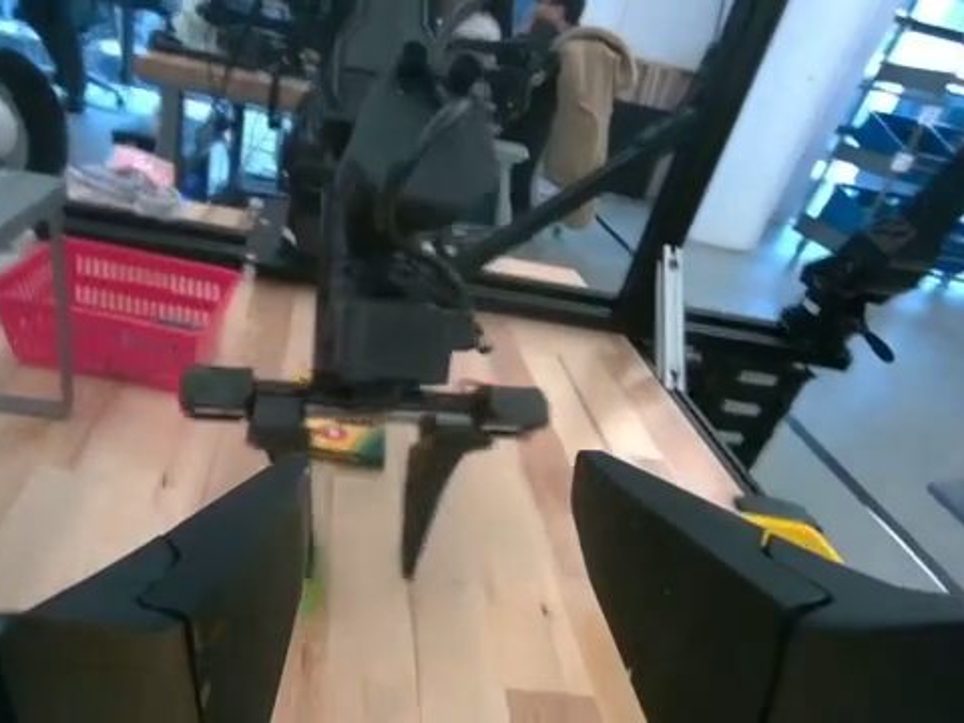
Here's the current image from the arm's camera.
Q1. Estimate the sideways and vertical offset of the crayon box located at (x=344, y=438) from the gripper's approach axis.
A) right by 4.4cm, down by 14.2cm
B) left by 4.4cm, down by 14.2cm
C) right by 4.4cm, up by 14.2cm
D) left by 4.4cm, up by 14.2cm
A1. B

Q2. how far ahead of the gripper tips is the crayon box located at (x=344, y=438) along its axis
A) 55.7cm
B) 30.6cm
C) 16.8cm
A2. B

